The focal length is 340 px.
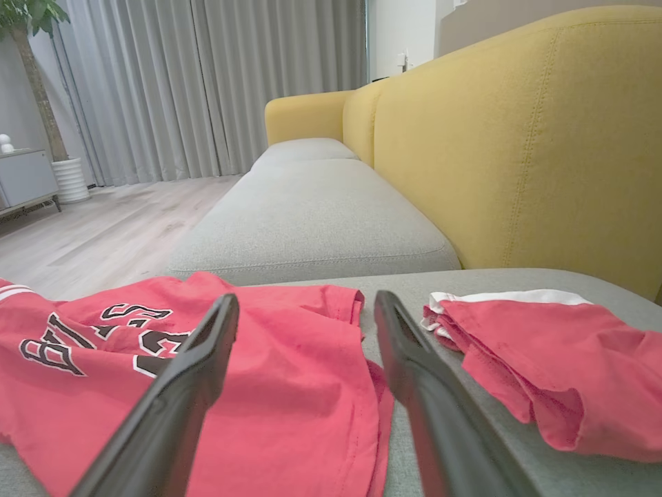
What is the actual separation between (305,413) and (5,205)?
284.0 cm

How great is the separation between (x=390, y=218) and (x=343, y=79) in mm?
3056

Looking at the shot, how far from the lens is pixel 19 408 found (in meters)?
0.209

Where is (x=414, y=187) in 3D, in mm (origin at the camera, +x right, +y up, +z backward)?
(223, 162, -952)

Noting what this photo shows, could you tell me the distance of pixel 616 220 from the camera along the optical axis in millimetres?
529

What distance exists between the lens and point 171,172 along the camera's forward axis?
3517 millimetres

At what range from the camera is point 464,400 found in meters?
0.070

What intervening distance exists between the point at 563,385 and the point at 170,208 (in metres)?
2.561

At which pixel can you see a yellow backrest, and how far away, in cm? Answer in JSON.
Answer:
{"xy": [550, 139], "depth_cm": 49.5}

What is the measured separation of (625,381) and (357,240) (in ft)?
1.483

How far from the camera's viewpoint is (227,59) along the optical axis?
3.212m

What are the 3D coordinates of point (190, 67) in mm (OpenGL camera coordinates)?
(-1316, 1697, -3202)

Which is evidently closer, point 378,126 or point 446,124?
point 446,124

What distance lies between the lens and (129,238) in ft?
5.992

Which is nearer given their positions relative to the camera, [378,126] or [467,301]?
[467,301]

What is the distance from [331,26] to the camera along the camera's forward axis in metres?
3.200

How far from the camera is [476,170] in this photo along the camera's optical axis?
0.614 metres

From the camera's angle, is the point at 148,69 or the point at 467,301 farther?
the point at 148,69

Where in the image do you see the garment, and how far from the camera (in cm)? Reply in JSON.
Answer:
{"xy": [287, 393], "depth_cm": 22.0}
